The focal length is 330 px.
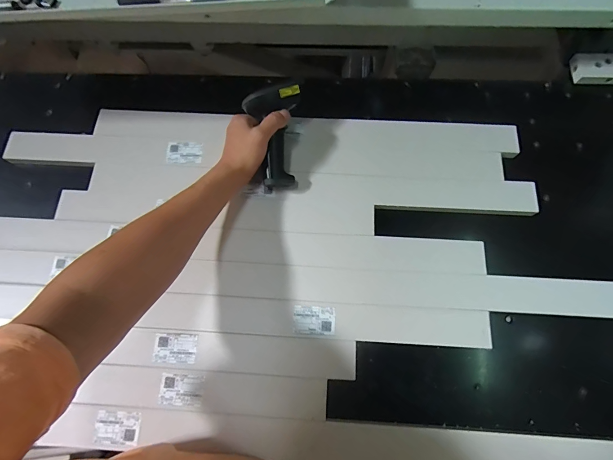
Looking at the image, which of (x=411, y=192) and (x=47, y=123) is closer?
(x=411, y=192)

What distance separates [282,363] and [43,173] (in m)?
0.519

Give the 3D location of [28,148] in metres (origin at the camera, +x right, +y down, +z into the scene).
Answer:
(-0.489, -0.143, 0.588)

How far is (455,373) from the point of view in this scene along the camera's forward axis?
1.499 feet

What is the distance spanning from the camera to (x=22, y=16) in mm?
390

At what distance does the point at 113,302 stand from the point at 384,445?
36.0cm

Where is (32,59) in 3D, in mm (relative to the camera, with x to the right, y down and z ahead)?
(-979, -611, 1194)

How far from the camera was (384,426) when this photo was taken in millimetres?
428

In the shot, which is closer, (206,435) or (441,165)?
(206,435)

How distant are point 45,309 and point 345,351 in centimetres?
34.2

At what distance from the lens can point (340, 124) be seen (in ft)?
1.800

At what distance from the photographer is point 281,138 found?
0.501 meters

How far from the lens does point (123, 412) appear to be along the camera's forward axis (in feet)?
1.446

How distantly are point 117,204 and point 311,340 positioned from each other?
395 millimetres

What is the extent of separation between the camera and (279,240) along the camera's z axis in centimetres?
50.0

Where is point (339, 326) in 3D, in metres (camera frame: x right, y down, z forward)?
(0.045, 0.135, 0.465)

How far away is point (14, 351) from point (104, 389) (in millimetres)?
250

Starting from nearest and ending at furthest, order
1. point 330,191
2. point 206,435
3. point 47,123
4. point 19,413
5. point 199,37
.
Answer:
point 19,413
point 206,435
point 330,191
point 47,123
point 199,37

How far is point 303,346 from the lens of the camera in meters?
0.460

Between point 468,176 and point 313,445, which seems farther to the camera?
point 468,176

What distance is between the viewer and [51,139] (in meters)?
0.586

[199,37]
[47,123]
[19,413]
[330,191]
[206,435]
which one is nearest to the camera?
[19,413]

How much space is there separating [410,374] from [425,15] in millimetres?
497
